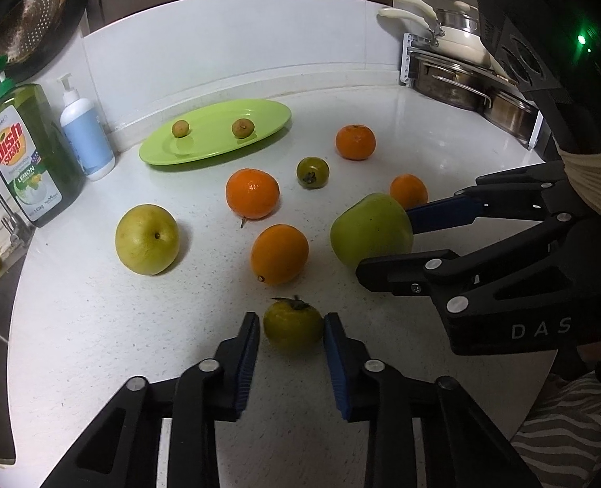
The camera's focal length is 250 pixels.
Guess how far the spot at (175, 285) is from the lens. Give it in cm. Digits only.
15.2

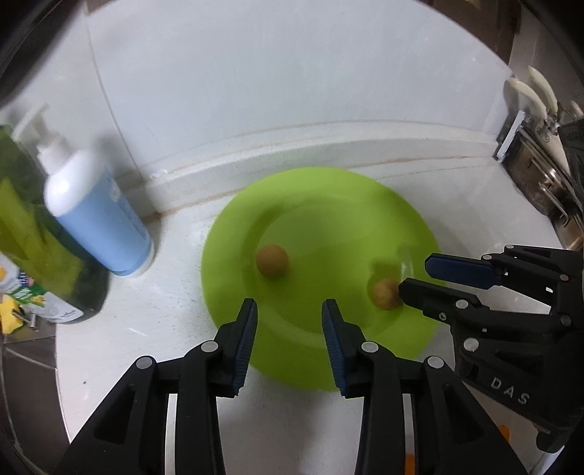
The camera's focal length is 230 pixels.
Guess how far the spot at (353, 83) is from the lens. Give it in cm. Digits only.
18.6

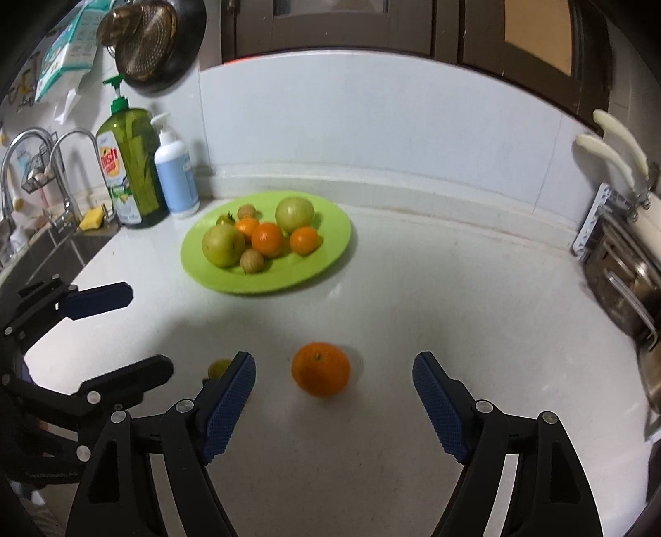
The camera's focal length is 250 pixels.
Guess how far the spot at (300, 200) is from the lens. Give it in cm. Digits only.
29.7

